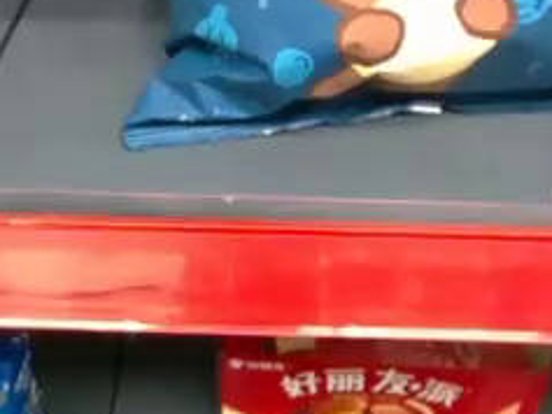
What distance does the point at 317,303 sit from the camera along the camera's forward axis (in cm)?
26.8

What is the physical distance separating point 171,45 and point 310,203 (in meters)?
0.090

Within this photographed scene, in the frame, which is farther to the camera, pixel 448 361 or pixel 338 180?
pixel 448 361

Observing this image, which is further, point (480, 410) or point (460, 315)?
point (480, 410)

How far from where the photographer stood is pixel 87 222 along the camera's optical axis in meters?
0.255

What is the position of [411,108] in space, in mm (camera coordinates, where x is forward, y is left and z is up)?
(295, -51, 38)

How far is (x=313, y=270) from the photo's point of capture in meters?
0.263

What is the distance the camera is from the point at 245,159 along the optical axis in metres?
0.273

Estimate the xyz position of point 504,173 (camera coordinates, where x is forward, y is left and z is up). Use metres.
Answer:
(0.274, -0.080, 0.012)

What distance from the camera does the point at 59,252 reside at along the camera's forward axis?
0.258 meters

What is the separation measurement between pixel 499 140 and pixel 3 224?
0.597 ft

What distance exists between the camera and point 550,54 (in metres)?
0.281

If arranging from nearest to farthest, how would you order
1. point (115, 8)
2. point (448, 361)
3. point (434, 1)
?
1. point (434, 1)
2. point (115, 8)
3. point (448, 361)

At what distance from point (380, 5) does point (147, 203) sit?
10.3cm

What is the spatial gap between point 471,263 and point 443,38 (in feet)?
0.255

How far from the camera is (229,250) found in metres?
0.259

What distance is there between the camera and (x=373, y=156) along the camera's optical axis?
277 mm

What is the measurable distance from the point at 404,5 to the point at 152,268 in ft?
0.405

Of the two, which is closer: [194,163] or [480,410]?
[194,163]

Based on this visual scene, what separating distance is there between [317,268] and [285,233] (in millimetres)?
17

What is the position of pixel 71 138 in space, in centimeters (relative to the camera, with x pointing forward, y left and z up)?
(28.2, 7.7, 2.6)

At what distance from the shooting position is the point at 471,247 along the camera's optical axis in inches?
10.28

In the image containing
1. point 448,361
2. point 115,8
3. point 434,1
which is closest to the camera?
point 434,1
